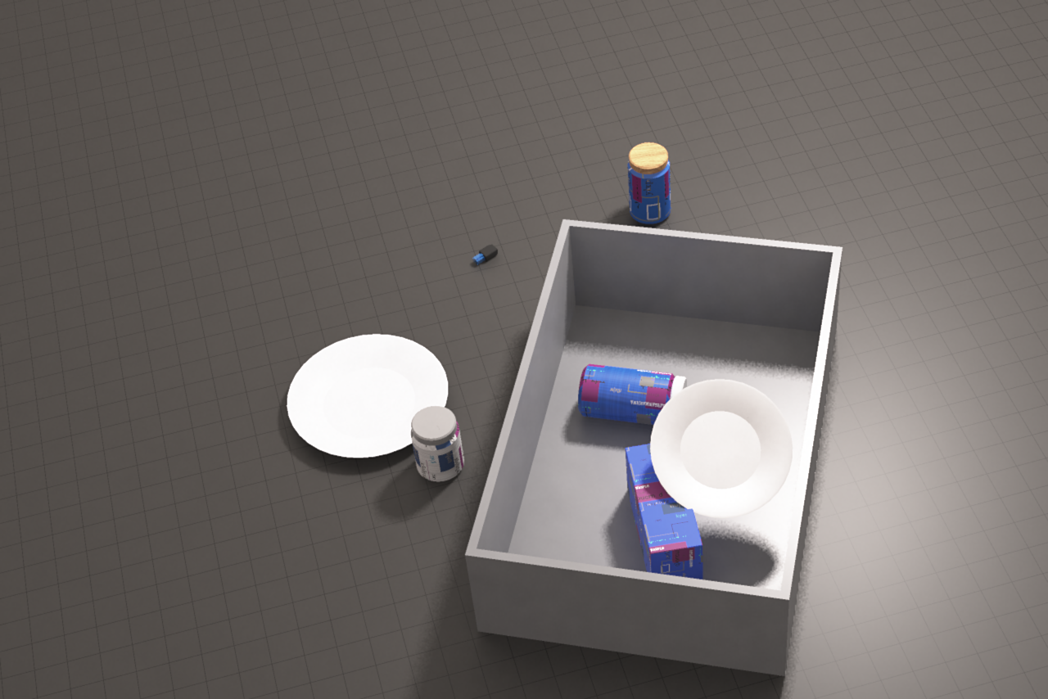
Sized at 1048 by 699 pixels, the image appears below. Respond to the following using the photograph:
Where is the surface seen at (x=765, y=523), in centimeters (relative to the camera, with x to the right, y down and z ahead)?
(32.5, 23.4, 251.0)

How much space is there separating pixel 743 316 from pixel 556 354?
286mm

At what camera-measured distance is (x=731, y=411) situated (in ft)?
8.097

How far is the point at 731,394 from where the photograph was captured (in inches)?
97.10

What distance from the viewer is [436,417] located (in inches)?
100.69

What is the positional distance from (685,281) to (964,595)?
24.15 inches

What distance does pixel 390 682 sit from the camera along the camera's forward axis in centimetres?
239.2

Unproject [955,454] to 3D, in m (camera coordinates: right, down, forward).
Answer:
(0.593, 0.145, 2.568)

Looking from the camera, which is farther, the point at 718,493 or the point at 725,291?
the point at 725,291

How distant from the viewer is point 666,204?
2.892m

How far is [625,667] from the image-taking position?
7.808 feet

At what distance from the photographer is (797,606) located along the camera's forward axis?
242.2cm

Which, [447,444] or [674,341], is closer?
[447,444]

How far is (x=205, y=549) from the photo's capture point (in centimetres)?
255.6

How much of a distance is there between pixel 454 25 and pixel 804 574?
1.294 m

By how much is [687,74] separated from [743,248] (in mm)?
600

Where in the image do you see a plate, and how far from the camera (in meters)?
[721, 448], 2.455 meters

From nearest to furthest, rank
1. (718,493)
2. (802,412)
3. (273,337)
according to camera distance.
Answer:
(718,493) → (802,412) → (273,337)
